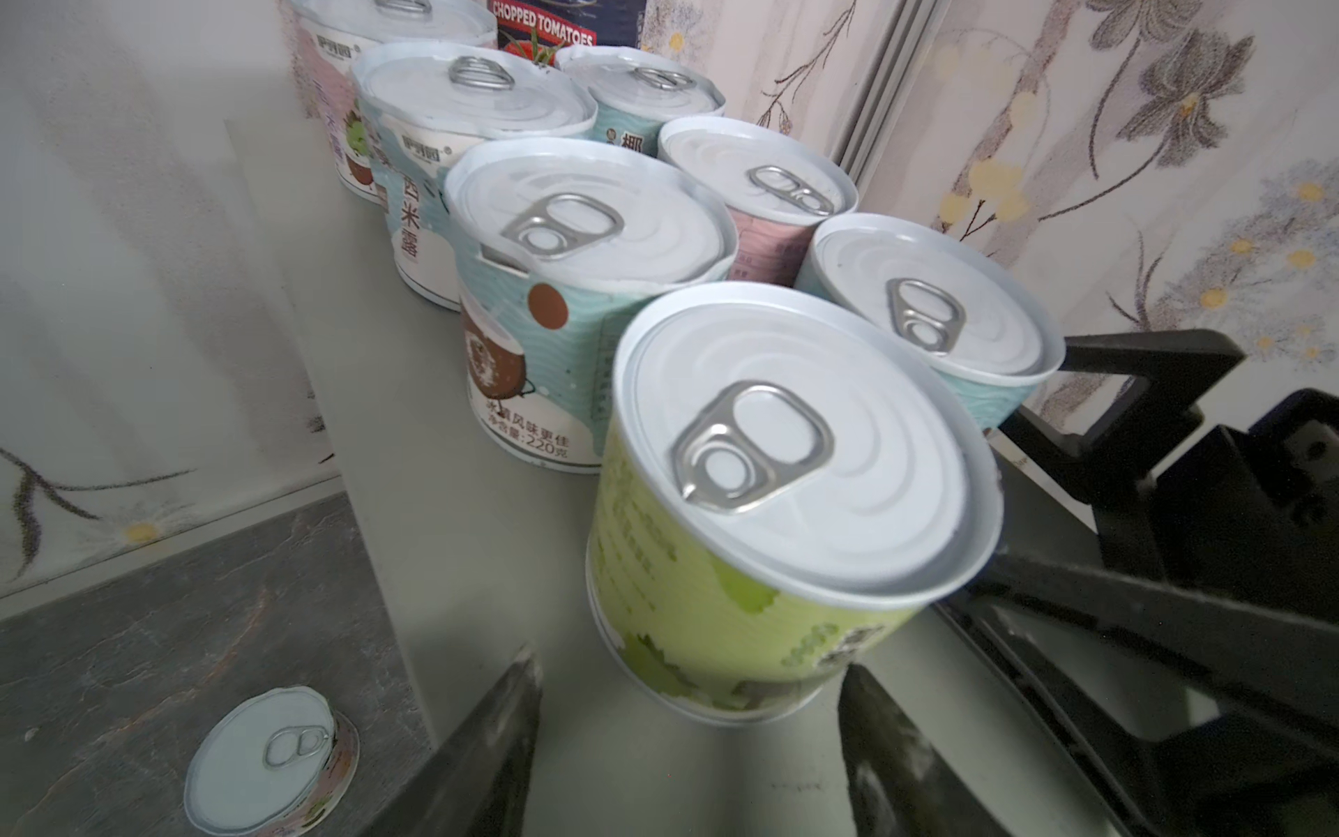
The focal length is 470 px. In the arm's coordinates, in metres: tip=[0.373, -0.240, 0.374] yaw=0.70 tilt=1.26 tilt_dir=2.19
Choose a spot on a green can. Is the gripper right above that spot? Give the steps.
Green can: pixel (802, 503)
Going straight down, the gripper lands at: (681, 683)
Gap right in the picture ≈ 0.010 m
Gap up in the picture ≈ 0.011 m
Picture right, in the arm's axes = (cos(yaw), sin(yaw)) = (cos(0.70), sin(0.70)) = (0.765, 0.644)
Picture up, in the arm's axes = (-sin(yaw), cos(yaw)) = (-0.644, 0.765)
Move = gap right × picture right + gap up × picture up = 0.010 × (0.765, 0.644) + 0.011 × (-0.644, 0.765) = (0.001, 0.015) m
Target = tip + move = (0.373, -0.240) + (0.001, 0.015) = (0.374, -0.225) m
Distance to move = √(0.001² + 0.015²) = 0.015 m
Lined up (within 0.02 m)? 0.015 < 0.02, so yes
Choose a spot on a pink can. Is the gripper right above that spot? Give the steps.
Pink can: pixel (778, 184)
Going straight down, the gripper lands at: (681, 683)
Gap right in the picture ≈ 0.026 m
Gap up in the picture ≈ 0.139 m
Picture right, in the arm's axes = (cos(yaw), sin(yaw)) = (cos(0.70), sin(0.70)) = (0.765, 0.644)
Picture up, in the arm's axes = (-sin(yaw), cos(yaw)) = (-0.644, 0.765)
Move = gap right × picture right + gap up × picture up = 0.026 × (0.765, 0.644) + 0.139 × (-0.644, 0.765) = (-0.070, 0.123) m
Target = tip + move = (0.373, -0.240) + (-0.070, 0.123) = (0.303, -0.117) m
Distance to move = √((-0.070)² + 0.123²) = 0.142 m
Lined up (within 0.02 m)? 0.142 ≥ 0.02, so no
